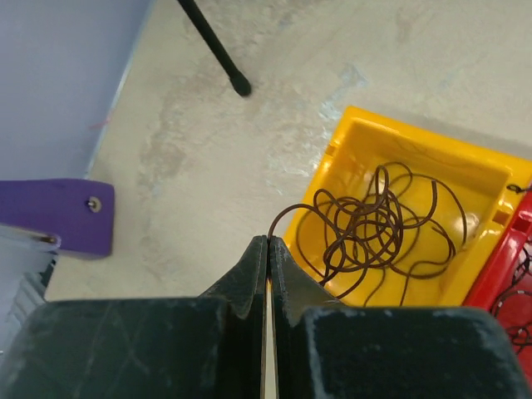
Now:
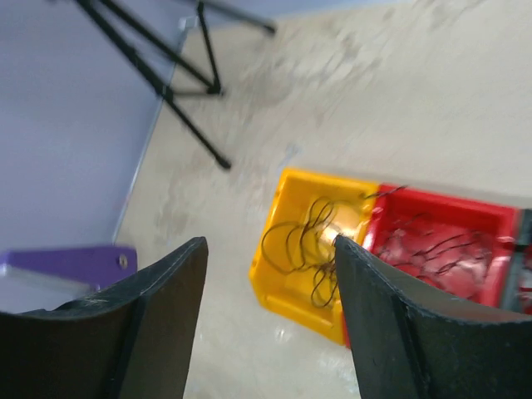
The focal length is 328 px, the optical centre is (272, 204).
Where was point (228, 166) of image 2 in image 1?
[246, 90]
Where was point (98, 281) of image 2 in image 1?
[61, 230]
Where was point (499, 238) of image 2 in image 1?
out of view
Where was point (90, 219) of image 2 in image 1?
[58, 139]
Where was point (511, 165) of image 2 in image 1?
out of view
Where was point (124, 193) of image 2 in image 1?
[105, 108]
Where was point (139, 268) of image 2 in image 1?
[117, 213]
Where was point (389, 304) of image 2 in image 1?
on the gripper
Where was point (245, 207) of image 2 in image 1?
[267, 155]
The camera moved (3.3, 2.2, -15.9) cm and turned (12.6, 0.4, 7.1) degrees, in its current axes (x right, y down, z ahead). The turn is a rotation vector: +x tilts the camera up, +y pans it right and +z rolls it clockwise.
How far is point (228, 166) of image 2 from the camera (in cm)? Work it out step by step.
Match in image 1: (246, 90)
Lens distortion: small
With the camera's turn undone = (246, 90) rotated by (-12.6, -0.4, -7.1) degrees = (236, 170)
Disparity in x = 236 - 228 = 8 px, too small to triangulate
Depth: about 54.7 cm
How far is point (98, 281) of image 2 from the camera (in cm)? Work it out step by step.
Match in image 1: (61, 230)
Lens distortion: small
With the camera's turn undone = (61, 230) rotated by (-12.6, -0.4, -7.1) degrees = (56, 333)
Disparity in y = 333 - 281 = 52 px
Pixels from centre = 333 - 204 = 129 px
Depth = (focal length * move down - pixels from centre * move ahead) / disparity = (328 * 2.2 - 129 * (-15.9)) / 52 = (721.6 - (-2051.1)) / 52 = 2772.7 / 52 = 53.3 cm
